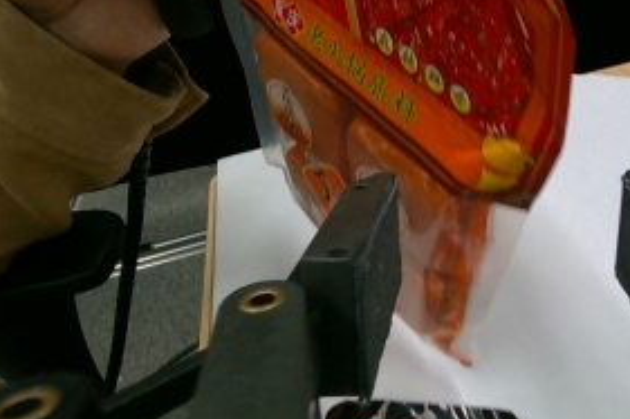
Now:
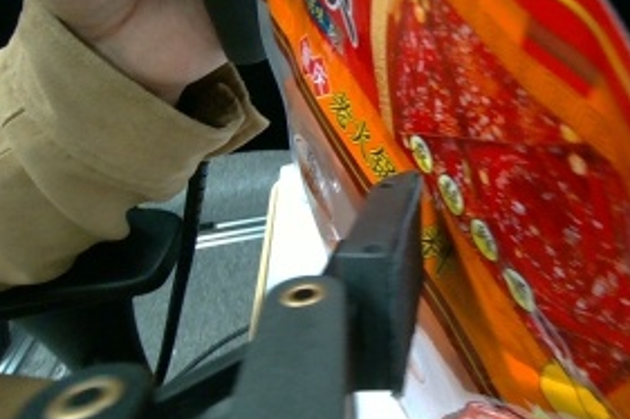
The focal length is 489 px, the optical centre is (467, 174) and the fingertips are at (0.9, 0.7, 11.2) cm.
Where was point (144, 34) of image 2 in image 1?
[94, 14]
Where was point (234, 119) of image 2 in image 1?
[177, 92]
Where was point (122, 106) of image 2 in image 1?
[73, 79]
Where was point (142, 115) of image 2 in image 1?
[93, 86]
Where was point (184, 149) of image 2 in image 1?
[134, 118]
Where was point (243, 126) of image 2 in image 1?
[186, 98]
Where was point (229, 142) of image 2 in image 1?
[174, 113]
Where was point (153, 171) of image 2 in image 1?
[104, 144]
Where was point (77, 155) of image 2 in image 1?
[29, 132]
